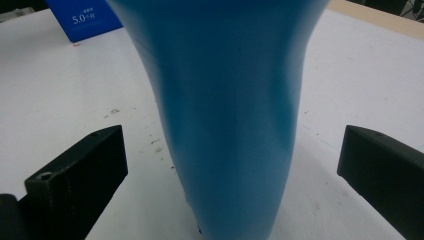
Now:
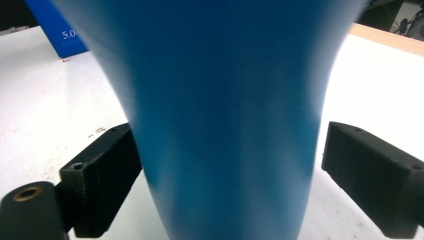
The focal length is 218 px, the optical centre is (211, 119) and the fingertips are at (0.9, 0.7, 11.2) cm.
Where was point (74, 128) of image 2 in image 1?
[90, 109]
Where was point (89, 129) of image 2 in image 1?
[104, 110]
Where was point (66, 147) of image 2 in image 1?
[85, 126]
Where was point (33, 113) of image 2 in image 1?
[51, 96]
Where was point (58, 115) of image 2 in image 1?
[74, 98]
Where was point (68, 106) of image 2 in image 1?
[82, 89]
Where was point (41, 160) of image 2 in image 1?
[65, 137]
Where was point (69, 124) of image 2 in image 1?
[85, 106]
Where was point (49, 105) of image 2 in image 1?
[65, 88]
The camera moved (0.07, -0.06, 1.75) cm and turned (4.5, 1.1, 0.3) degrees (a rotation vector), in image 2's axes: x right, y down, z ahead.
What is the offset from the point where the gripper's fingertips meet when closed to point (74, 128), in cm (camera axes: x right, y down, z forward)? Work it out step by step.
Same point in image 1: (90, 109)
Lens distortion: small
Without the rotation = (90, 109) rotated by (-4.5, -1.1, -0.3) degrees = (85, 127)
Parallax in x = 85 - 74 = 11 px
Pixels from centre = 85 - 211 = -126 px
Depth = (focal length · move right - pixels from centre · move ahead) / parallax = (218 · 0.07 - (-126) · 1.75) / 11 = (15.26 - (-220.5)) / 11 = 235.76 / 11 = 21.4 cm
Right of the camera ≈ -13.6 cm
Down from the camera ≈ 0.9 cm
Offset = (right, down, depth) - fingertips = (-13.6, 0.9, 21.4) - (0.9, 0.7, 11.2) = (-14.5, 0.2, 10.2) cm
If I closed now, would that point be between the fingertips? no
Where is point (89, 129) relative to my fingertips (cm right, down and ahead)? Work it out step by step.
Same point in image 1: (104, 110)
Lens distortion: small
Without the rotation = (104, 110) rotated by (-4.5, -1.1, -0.3) degrees = (99, 128)
Parallax in x = 99 - 89 = 10 px
Pixels from centre = 99 - 211 = -112 px
Depth = (focal length · move right - pixels from centre · move ahead) / parallax = (218 · 0.07 - (-112) · 1.75) / 10 = (15.26 - (-196)) / 10 = 211.26 / 10 = 21.1 cm
Right of the camera = (x - centre x) · depth / focal length = (89 - 211) · 21.1 / 218 = -11.8 cm
Down from the camera = (y - centre y) · depth / focal length = (129 - 119) · 21.1 / 218 = 1.0 cm
Offset = (right, down, depth) - fingertips = (-11.8, 1.0, 21.1) - (0.9, 0.7, 11.2) = (-12.7, 0.3, 9.9) cm
If I closed now, would that point be between the fingertips? no
